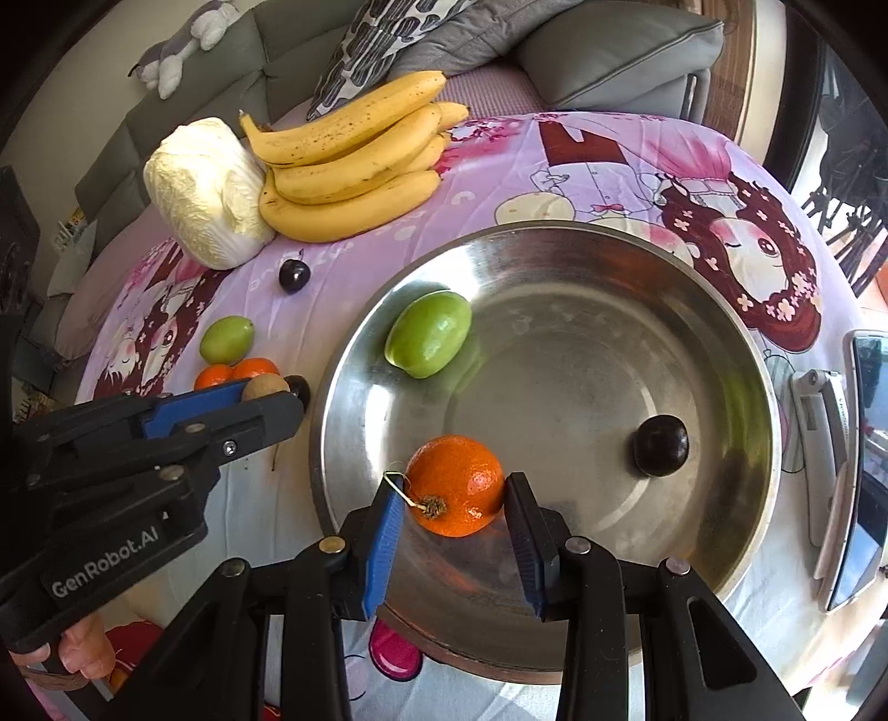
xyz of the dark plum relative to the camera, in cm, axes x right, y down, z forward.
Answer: (9.5, 2.5, 13.2)
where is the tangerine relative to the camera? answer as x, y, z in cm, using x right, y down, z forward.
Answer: (0.2, 3.0, 10.9)
